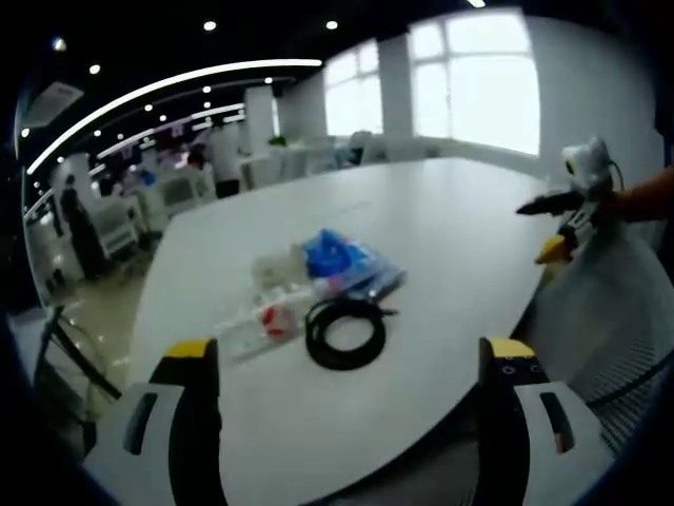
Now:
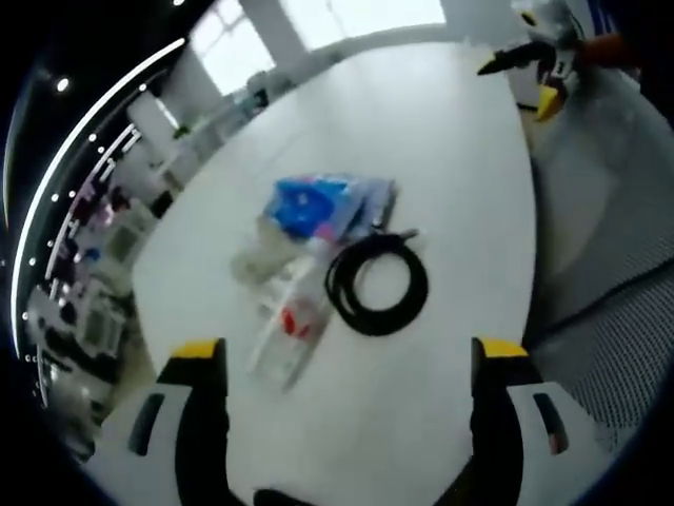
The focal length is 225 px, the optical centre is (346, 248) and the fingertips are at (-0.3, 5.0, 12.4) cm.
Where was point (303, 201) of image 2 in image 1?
[333, 252]
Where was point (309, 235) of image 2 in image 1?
[321, 276]
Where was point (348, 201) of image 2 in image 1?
[362, 269]
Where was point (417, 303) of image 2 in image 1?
[362, 360]
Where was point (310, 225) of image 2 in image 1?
[326, 270]
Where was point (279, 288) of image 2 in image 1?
[278, 294]
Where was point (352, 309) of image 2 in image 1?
[316, 339]
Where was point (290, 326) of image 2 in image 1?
[268, 321]
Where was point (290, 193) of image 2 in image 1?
[327, 242]
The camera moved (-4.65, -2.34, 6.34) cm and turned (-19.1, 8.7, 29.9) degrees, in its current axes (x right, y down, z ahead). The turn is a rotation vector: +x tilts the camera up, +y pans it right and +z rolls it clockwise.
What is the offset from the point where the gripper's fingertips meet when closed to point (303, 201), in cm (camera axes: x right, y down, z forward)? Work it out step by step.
In image 1: (333, 252)
Lens distortion: small
Corrected for the turn = (333, 252) rotated by (19.1, -8.7, -29.9) degrees = (282, 193)
Shift in x = 282 − 303 = -21 px
Pixels from centre = 282 − 346 = -64 px
Depth = (focal length × move right − pixels from centre × move ahead) / shift = (225 × (-4.65) − (-64) × 6.34) / (-21) = (-1046.25 − (-405.76)) / (-21) = -640.49 / (-21) = 30.5 cm
Right of the camera ≈ -6.0 cm
Down from the camera ≈ -6.5 cm
From the fingertips = (right, down, depth) − fingertips = (-6.0, -6.5, 30.5) − (-0.3, 5.0, 12.4) = (-5.7, -11.5, 18.1) cm
Would closing now pinch that exact spot? no
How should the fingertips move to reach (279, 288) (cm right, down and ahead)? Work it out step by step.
In image 1: (278, 294)
Lens distortion: too large to triangulate
Depth by eye ≈ 22.1 cm
Right of the camera ≈ -6.9 cm
Down from the camera ≈ 4.1 cm
From the fingertips = (right, down, depth) − fingertips = (-6.9, 4.1, 22.1) − (-0.3, 5.0, 12.4) = (-6.6, -0.9, 9.7) cm
Would closing now pinch that exact spot? no
